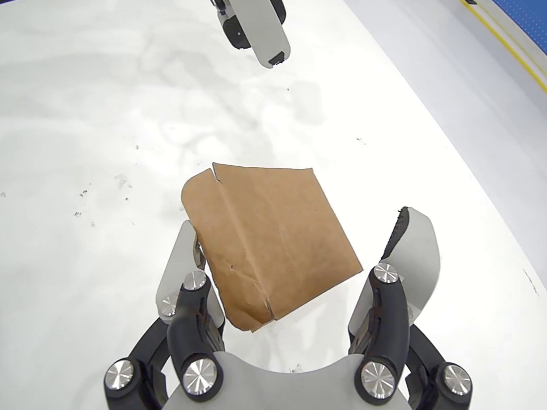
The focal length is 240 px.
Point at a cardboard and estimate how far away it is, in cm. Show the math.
Location: (274, 242)
Edge pixels: (230, 166), (301, 305)
Apparent span = √((301 − 230)² + (305 − 166)²) = 156 px
Actual span ≈ 7.8 cm
Depth = focal length × actual span ÷ apparent span = 240 × 7.8 ÷ 156 = 12.0 cm
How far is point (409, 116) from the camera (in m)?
0.332
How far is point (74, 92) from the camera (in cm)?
25.2
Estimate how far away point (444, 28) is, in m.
1.750
